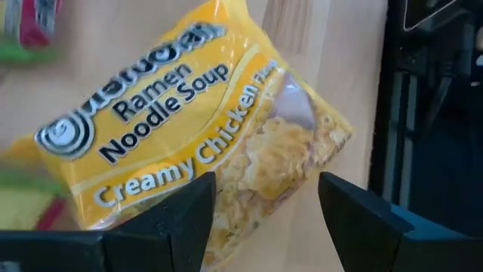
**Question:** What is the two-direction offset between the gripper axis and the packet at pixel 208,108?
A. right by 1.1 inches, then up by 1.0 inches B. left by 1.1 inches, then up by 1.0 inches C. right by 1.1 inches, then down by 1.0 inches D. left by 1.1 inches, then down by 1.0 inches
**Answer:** B. left by 1.1 inches, then up by 1.0 inches

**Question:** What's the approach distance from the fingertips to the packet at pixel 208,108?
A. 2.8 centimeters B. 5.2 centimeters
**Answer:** A. 2.8 centimeters

